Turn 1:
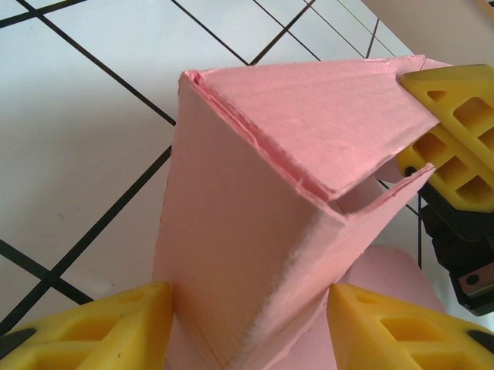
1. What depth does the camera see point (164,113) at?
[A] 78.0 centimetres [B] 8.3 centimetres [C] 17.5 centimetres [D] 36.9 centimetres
[C]
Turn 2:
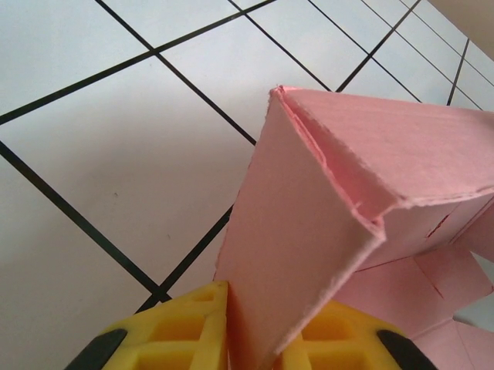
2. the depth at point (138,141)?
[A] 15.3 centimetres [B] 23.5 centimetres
[A]
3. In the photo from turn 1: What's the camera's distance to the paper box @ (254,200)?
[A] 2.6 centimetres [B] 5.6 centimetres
[B]
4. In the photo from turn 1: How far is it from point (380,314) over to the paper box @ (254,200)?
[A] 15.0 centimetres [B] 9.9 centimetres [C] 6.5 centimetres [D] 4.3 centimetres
[D]
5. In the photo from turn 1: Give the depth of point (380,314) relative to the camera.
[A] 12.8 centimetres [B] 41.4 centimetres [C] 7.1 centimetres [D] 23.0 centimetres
[C]
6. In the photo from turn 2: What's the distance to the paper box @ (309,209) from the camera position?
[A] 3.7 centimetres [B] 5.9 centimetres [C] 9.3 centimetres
[B]
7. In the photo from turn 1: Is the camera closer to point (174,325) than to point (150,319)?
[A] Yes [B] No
[B]
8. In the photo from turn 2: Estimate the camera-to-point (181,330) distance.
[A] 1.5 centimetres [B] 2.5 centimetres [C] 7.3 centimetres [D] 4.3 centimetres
[C]
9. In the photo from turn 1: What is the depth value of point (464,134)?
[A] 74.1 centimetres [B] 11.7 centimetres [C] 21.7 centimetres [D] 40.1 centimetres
[B]
